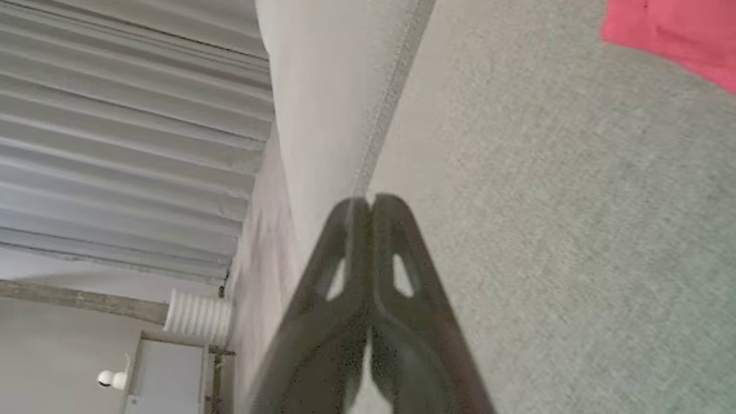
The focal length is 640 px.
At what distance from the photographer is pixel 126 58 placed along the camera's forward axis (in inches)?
143.16

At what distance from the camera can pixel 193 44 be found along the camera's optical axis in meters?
3.668

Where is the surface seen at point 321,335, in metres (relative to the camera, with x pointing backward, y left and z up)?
(-0.076, 0.006, -0.015)

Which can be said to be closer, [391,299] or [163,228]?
[391,299]

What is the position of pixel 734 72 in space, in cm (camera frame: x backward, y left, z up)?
(-14.8, -8.7, 3.2)

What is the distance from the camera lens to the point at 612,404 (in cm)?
17.0

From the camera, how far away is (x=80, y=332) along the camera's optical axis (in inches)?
136.96

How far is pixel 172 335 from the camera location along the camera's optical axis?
329.3 centimetres

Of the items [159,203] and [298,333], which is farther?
[159,203]

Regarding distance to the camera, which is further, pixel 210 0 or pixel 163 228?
pixel 163 228

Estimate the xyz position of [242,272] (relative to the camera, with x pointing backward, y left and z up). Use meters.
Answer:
(-3.660, 0.716, -0.374)

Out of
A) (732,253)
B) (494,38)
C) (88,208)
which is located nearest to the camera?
(732,253)

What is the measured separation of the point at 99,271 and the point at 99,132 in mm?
924

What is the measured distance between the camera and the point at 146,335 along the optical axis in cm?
321.9

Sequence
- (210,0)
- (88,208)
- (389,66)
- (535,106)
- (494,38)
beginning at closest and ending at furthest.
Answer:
(535,106)
(494,38)
(389,66)
(210,0)
(88,208)

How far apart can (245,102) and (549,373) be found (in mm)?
3827

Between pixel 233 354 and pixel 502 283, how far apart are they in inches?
129.61

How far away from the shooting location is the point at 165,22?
3.588m

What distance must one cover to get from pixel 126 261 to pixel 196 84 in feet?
4.267

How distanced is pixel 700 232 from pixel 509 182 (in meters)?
0.088

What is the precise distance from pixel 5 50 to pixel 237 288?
1877 millimetres

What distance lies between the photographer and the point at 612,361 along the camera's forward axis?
0.173 m

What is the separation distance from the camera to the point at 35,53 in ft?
11.571
